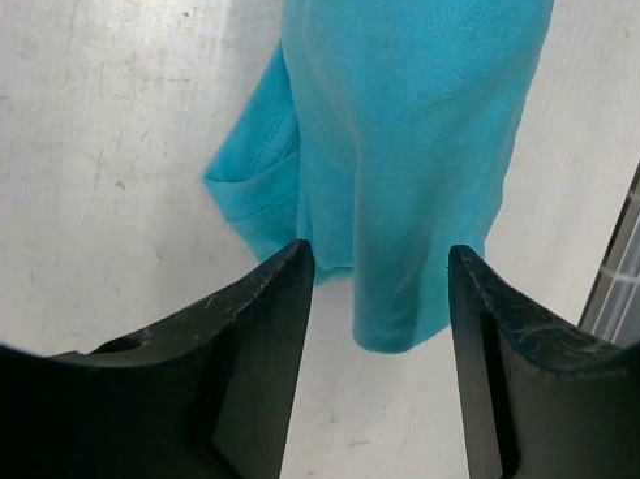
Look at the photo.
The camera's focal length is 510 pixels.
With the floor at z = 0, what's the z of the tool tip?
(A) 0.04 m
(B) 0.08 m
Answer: B
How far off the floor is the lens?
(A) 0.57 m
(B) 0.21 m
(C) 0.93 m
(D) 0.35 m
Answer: B
